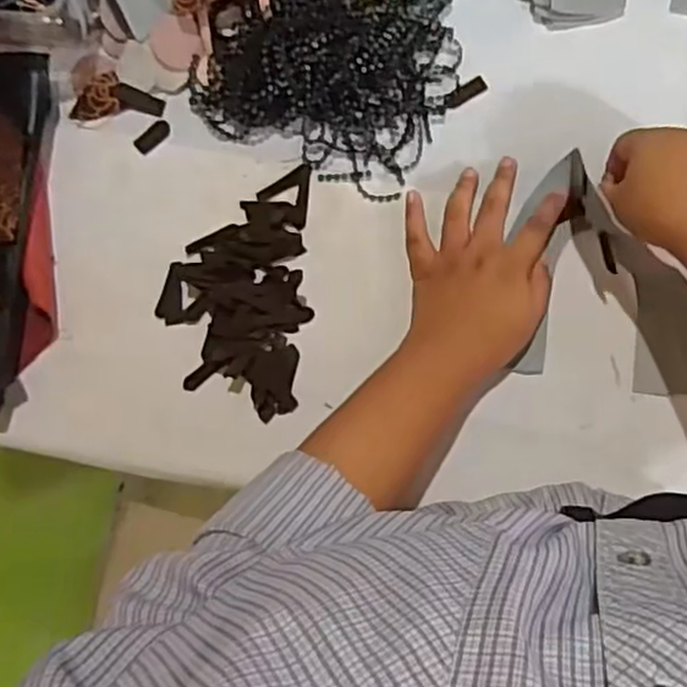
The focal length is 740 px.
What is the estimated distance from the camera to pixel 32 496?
108.7cm

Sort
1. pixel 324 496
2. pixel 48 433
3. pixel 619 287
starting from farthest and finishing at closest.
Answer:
pixel 48 433
pixel 619 287
pixel 324 496

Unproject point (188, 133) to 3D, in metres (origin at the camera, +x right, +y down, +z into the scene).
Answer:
(-0.106, -0.148, 0.538)

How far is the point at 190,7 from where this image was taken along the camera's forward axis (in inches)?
20.28

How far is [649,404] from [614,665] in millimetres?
306

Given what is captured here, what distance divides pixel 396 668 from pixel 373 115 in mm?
401

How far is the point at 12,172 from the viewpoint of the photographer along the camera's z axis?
521 millimetres

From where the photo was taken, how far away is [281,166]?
0.523 meters

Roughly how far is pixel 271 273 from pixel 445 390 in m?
0.155

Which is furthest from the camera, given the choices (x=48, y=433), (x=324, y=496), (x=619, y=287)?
(x=48, y=433)

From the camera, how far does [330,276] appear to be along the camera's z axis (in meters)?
0.510

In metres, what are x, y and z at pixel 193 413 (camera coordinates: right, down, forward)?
(-0.098, 0.047, 0.509)

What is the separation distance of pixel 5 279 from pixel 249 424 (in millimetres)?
187

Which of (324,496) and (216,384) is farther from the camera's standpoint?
(216,384)

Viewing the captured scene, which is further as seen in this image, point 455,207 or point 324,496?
point 455,207

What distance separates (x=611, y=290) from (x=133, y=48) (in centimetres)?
36.8

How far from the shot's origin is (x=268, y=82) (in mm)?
498

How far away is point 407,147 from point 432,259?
8.8 cm

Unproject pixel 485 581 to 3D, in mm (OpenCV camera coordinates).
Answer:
(44, 71, 218)

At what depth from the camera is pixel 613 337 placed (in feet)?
1.552

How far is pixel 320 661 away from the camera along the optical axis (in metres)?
0.196

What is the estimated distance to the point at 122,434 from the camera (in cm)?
50.9
